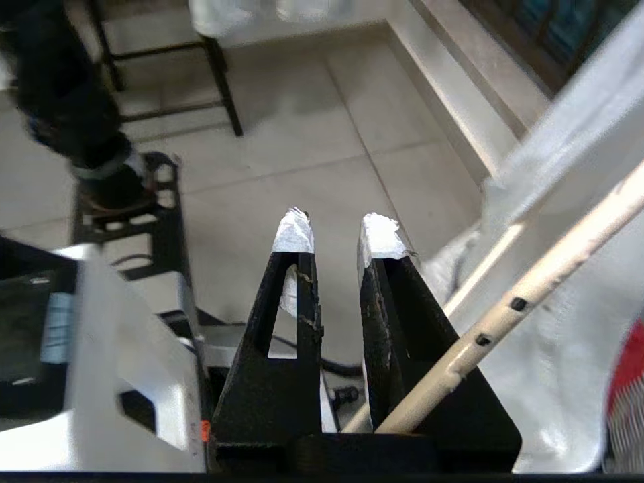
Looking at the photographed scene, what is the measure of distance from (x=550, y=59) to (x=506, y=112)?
0.503ft

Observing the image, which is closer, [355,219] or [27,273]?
[27,273]

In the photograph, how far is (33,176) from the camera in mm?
1363

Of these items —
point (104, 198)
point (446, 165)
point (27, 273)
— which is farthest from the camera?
point (446, 165)

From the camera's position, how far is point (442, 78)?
136.0 cm

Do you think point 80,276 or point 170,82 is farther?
point 170,82

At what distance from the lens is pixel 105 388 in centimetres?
25.4

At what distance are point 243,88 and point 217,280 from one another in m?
0.81

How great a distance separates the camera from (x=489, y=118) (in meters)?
1.15

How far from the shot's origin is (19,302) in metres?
0.23

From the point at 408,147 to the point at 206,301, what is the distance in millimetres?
760

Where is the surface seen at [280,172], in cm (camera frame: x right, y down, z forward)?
(-12.7, -20.6, 131.4)

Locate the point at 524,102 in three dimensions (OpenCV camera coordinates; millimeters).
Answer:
(461, -316, 1019)

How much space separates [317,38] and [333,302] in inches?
46.58

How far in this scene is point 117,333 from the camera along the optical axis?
29.4 cm

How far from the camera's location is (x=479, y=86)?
3.630ft

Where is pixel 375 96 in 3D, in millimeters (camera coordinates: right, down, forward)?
(183, -497, 1517)

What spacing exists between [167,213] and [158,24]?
1288 mm

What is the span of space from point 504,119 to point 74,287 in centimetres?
101.7

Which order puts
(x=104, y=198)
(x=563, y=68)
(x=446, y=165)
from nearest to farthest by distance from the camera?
(x=104, y=198) → (x=563, y=68) → (x=446, y=165)

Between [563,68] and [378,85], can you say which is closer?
[563,68]

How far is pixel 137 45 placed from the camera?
5.208ft

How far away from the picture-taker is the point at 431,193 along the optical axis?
1238 mm
